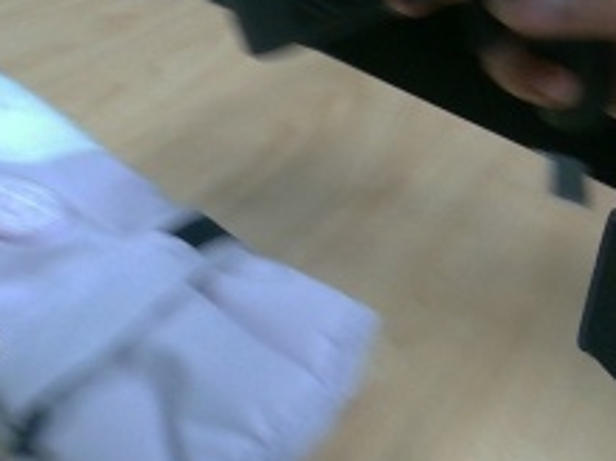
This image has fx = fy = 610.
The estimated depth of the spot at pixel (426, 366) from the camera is 26.9 cm.
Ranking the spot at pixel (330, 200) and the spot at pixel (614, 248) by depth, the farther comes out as the spot at pixel (330, 200).
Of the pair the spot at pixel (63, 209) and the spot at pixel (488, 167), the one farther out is the spot at pixel (488, 167).
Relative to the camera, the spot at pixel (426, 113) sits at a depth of 41.6 cm.
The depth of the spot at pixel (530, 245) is 34.2 cm.
